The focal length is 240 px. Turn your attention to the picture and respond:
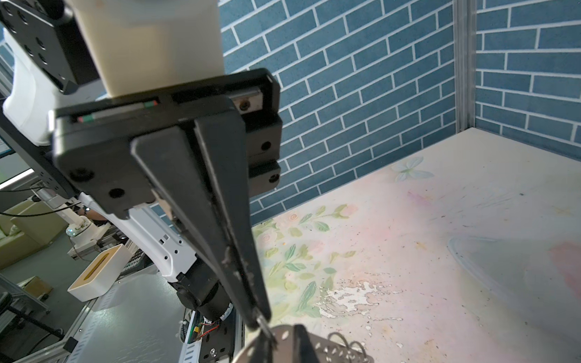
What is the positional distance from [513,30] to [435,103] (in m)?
0.200

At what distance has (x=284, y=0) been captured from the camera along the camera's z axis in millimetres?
563

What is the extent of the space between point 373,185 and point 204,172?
62.5 cm

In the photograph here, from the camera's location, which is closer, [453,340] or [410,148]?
[453,340]

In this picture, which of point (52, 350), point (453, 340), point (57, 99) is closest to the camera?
point (57, 99)

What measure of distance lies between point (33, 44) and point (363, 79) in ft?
2.117

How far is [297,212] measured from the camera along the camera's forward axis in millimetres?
692

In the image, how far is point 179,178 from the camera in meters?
0.085

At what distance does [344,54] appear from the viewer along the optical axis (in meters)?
0.628

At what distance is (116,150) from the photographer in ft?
0.270

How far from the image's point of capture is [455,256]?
1.351 feet

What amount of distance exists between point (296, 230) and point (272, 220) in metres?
0.106

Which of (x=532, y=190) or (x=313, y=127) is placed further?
(x=313, y=127)

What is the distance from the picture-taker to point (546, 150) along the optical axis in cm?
56.0

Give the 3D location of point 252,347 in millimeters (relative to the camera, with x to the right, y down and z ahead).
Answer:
(-14, 57, 81)

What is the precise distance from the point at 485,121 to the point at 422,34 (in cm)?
28.6

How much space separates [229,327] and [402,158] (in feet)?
2.019

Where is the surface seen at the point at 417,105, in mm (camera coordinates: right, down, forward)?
(360, -200, 713)

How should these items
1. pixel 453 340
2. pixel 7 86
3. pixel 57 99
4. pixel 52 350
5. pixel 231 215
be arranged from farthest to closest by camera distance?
pixel 52 350, pixel 7 86, pixel 453 340, pixel 57 99, pixel 231 215

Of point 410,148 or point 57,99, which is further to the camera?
point 410,148

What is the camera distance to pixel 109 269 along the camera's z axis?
2.489 feet

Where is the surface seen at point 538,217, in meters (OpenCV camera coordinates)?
(0.420, 0.058, 0.417)

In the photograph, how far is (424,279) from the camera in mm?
397
